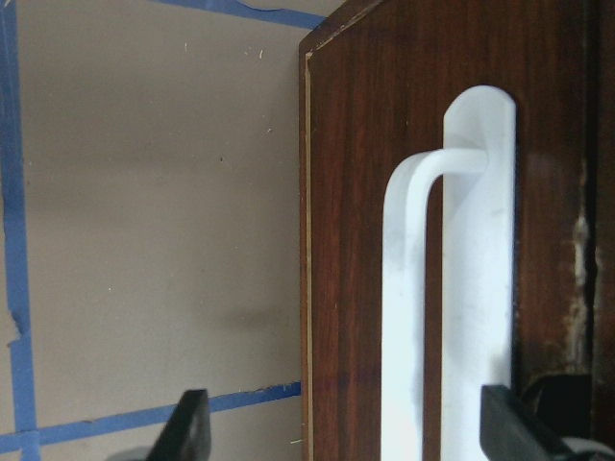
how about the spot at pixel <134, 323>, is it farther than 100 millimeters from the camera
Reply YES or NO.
YES
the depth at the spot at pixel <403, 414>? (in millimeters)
The camera is 138 millimeters from the spot at pixel <403, 414>.
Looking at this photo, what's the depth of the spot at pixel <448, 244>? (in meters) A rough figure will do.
Its depth is about 0.16 meters.
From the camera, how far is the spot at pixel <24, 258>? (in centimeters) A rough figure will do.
Somewhere near 23 centimeters.
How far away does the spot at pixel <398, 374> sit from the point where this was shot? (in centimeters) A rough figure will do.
I'd estimate 14 centimeters.
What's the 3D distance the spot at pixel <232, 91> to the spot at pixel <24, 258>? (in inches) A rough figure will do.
approx 6 inches
